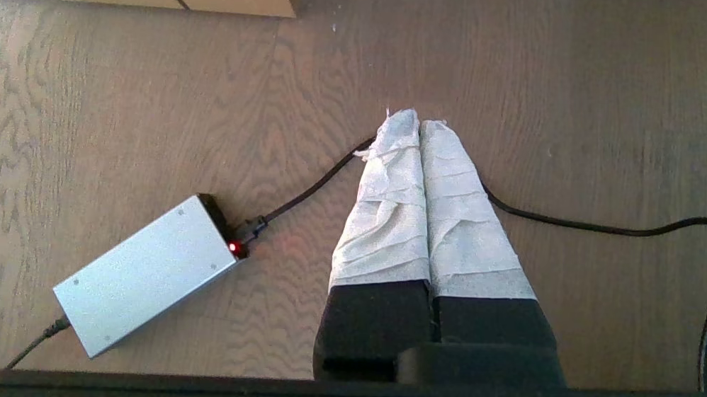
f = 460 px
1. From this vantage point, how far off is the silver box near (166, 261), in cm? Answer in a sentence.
The silver box near (166, 261) sits 58.3cm from the camera.
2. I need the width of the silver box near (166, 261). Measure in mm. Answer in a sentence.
The width across the silver box near (166, 261) works out to 102mm.
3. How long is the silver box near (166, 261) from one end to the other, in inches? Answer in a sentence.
In the real world, the longest dimension of the silver box near (166, 261) is about 8.6in.
